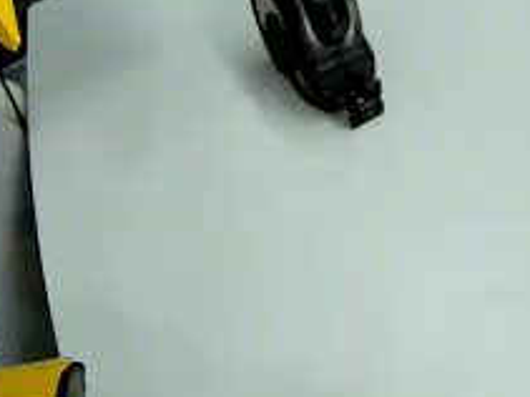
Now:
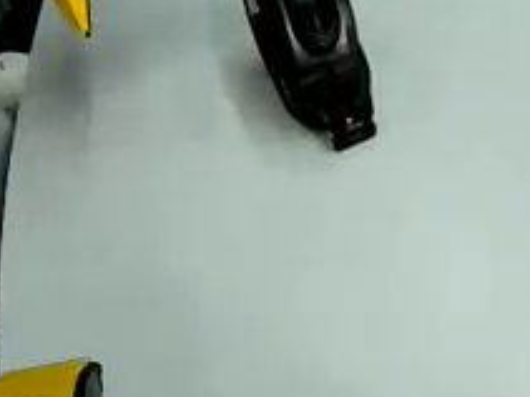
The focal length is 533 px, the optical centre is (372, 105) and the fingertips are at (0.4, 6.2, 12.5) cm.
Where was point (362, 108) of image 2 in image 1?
[371, 89]
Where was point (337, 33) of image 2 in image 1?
[347, 27]
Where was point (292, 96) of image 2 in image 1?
[308, 84]
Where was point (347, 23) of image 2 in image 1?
[355, 18]
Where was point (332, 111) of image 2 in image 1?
[345, 95]
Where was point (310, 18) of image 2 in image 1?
[326, 14]
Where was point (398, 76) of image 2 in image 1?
[394, 66]
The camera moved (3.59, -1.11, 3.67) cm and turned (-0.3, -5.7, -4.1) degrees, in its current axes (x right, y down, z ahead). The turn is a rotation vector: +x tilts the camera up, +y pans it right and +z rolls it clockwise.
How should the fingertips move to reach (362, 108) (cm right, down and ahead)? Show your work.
Same point in image 1: (371, 89)
Lens distortion: small
With the camera's turn undone = (371, 89) rotated by (0.3, 5.7, 4.1) degrees = (425, 88)
Shift in x = 425 − 362 = 63 px
Pixels from centre = 425 − 372 = 53 px
Depth = (focal length × move right − pixels from centre × move ahead) / shift = (533 × 3.59 − 53 × 3.67) / 63 = (1913.47 − 194.51) / 63 = 1718.96 / 63 = 27.3 cm
Right of the camera = (x − centre x) × depth / focal length = (362 − 372) × 27.3 / 533 = -0.5 cm
Down from the camera = (y − centre y) × depth / focal length = (108 − 105) × 27.3 / 533 = 0.2 cm
Offset = (right, down, depth) − fingertips = (-0.5, 0.2, 27.3) − (0.4, 6.2, 12.5) = (-0.9, -6.0, 14.8) cm
Would closing now pinch that exact spot? no
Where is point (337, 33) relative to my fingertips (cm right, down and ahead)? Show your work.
Same point in image 1: (347, 27)
Lens distortion: small
With the camera's turn undone = (347, 27) rotated by (0.3, 5.7, 4.1) degrees = (406, 24)
Shift in x = 406 − 337 = 69 px
Pixels from centre = 406 − 372 = 34 px
Depth = (focal length × move right − pixels from centre × move ahead) / shift = (533 × 3.59 − 34 × 3.67) / 69 = (1913.47 − 124.78) / 69 = 1788.69 / 69 = 25.9 cm
Right of the camera = (x − centre x) × depth / focal length = (337 − 372) × 25.9 / 533 = -1.7 cm
Down from the camera = (y − centre y) × depth / focal length = (33 − 105) × 25.9 / 533 = -3.5 cm
Offset = (right, down, depth) − fingertips = (-1.7, -3.5, 25.9) − (0.4, 6.2, 12.5) = (-2.1, -9.7, 13.4) cm
Would closing now pinch that exact spot? no
